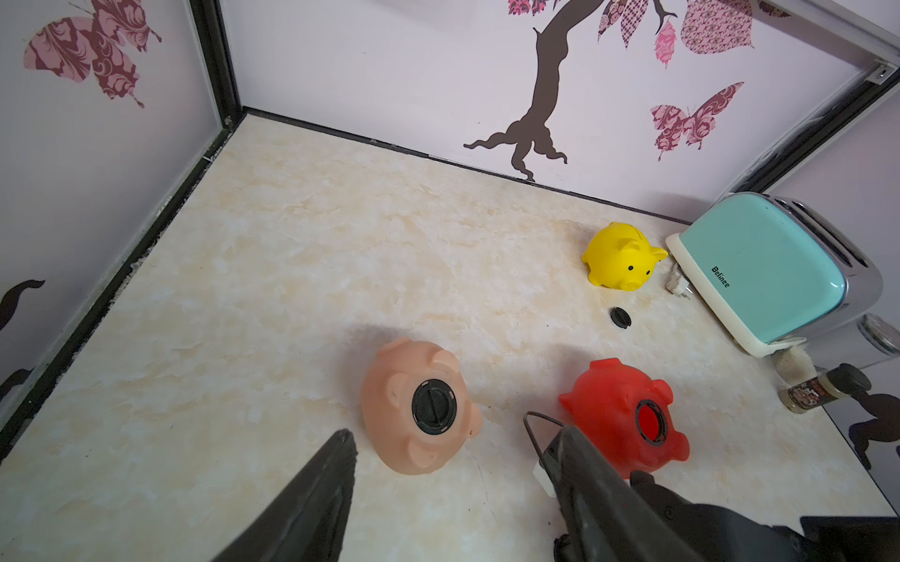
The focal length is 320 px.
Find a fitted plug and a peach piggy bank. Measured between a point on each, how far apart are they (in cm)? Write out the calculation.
Fitted plug: pixel (433, 405), depth ~ 28.6 cm
Peach piggy bank: pixel (388, 388), depth ~ 26.6 cm
Offset across the image ~ 4.2 cm
Depth offset = 28.6 - 26.6 = 2.0 cm
Distance = sqrt(offset across the image**2 + depth offset**2) = sqrt(4.2**2 + 2.0**2) = 4.7 cm
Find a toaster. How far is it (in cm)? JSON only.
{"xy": [759, 272], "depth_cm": 57.3}
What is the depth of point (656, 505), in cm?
18.8
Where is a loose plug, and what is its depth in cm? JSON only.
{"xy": [621, 316], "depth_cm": 55.4}
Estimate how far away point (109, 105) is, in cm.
36.7
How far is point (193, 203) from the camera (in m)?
0.439
